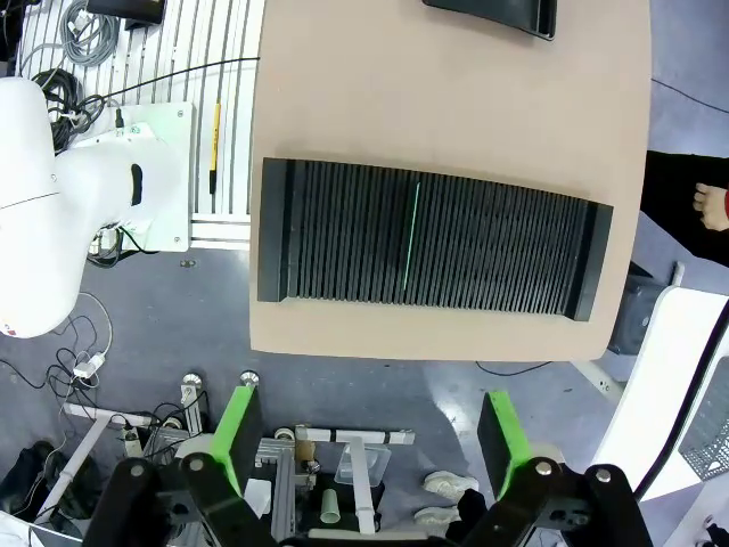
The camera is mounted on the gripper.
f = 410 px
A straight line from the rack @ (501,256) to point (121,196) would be 50.8 cm long.
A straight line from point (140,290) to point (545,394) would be 183.2 cm long.
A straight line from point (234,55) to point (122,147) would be 23.1 cm long.
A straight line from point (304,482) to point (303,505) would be 11.0 cm long.
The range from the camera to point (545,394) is 176.5 cm.
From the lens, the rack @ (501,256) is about 53.7 cm away.
